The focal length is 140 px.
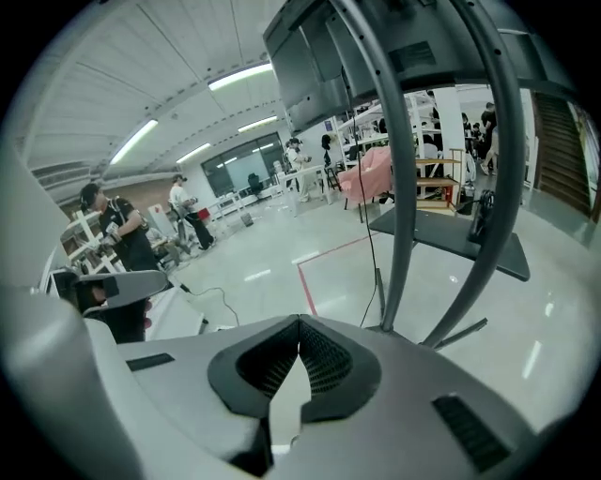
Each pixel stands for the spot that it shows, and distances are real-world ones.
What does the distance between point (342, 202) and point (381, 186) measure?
1.098 meters

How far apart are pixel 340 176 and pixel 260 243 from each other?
1.591 m

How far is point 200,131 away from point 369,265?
5013 mm

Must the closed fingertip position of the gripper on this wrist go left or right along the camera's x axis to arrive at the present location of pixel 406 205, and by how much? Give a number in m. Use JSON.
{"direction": "right", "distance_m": 0.238}

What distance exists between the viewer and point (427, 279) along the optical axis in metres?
0.791

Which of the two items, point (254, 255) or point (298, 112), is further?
point (254, 255)

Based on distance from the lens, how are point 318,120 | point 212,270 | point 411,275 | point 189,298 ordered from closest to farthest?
point 318,120
point 411,275
point 189,298
point 212,270

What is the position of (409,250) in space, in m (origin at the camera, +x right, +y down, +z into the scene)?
(0.283, 0.019, 0.312)

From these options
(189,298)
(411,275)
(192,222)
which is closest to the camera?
(411,275)

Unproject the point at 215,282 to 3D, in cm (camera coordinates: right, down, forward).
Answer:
(-105.1, 49.3, 159.7)

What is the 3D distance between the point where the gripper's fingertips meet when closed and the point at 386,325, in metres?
0.645

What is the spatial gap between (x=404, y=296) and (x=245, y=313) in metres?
1.191

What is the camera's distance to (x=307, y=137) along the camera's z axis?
5.078 meters

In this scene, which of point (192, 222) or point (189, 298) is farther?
point (192, 222)

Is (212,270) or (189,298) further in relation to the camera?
(212,270)

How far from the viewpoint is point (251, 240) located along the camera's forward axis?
7.806 feet

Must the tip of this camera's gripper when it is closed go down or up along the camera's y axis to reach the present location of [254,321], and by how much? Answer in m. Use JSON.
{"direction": "down", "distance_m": 0.543}

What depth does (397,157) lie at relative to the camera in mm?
221

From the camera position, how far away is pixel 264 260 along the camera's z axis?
1.708 meters

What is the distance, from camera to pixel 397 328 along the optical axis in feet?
2.069

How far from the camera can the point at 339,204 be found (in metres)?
2.567

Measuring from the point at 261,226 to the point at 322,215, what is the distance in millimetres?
1275

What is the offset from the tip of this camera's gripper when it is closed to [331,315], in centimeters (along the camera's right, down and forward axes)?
(21.6, 41.6, 74.7)

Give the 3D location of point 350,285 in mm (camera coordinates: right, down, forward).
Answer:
(383, 317, 1009)

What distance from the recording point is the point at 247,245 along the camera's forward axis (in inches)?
89.05

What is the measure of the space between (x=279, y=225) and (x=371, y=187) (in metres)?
1.633

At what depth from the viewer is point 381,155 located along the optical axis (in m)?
1.532
